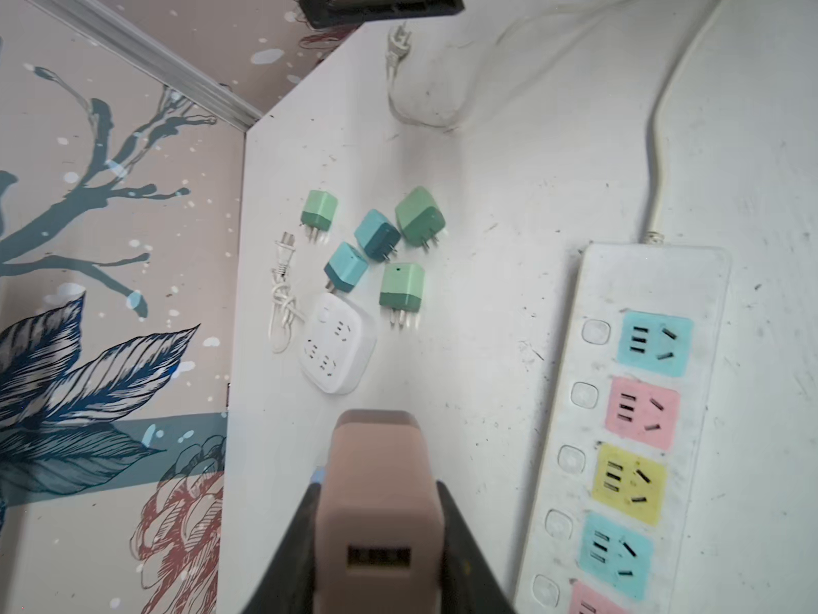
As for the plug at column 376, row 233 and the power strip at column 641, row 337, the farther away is the plug.
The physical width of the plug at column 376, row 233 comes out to 5.2 cm.
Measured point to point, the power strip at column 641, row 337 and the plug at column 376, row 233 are 26.2 cm apart.
